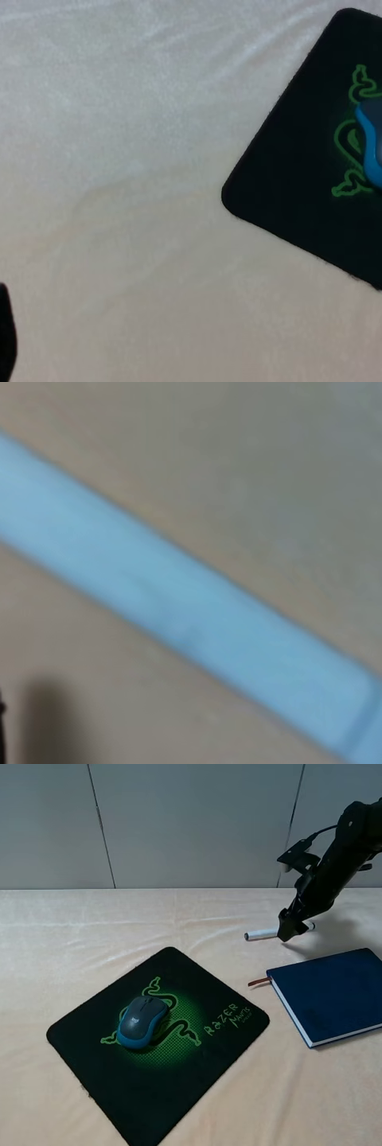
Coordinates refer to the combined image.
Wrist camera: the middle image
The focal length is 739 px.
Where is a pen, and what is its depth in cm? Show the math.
Pixel: (184, 610)
Edge pixels: (162, 639), (207, 568)
Size in the image = √((207 - 162)² + (639 - 568)²) = 84 px
Real size ≈ 1.4 cm
Distance from the camera = focal length · real size / size in the image = 739 · 1.4 / 84 = 12.3 cm
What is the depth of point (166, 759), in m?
0.143
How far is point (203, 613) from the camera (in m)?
0.128
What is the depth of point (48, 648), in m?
0.139
